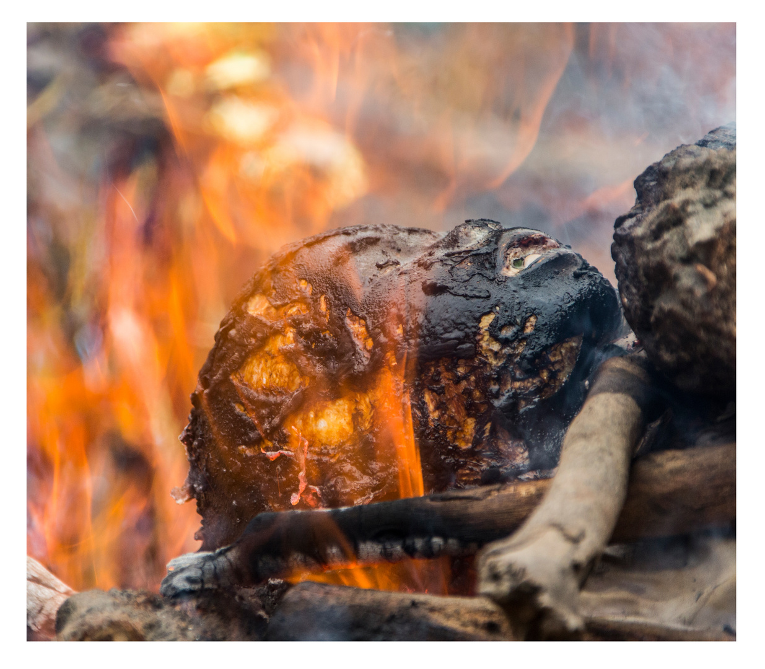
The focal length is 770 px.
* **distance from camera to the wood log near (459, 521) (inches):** 11
